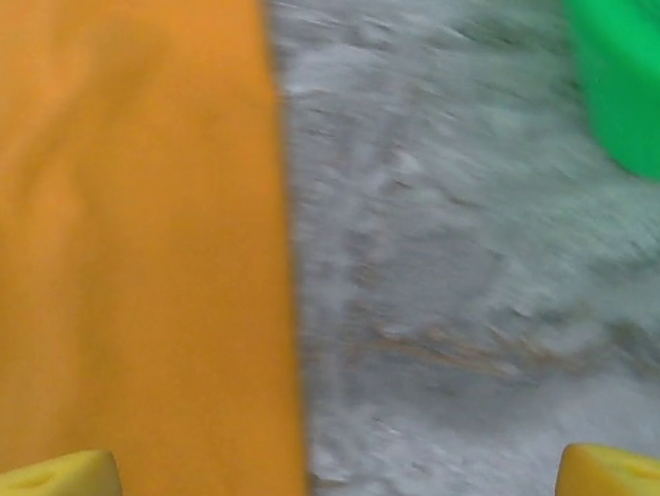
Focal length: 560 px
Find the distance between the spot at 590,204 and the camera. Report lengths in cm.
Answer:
24.4 cm.
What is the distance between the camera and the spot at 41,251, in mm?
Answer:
262 mm.
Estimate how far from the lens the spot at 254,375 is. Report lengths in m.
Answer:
0.225 m.
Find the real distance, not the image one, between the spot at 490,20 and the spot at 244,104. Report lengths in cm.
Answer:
13.4 cm.
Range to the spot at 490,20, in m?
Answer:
0.292 m.
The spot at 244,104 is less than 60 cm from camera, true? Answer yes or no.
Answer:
Yes.
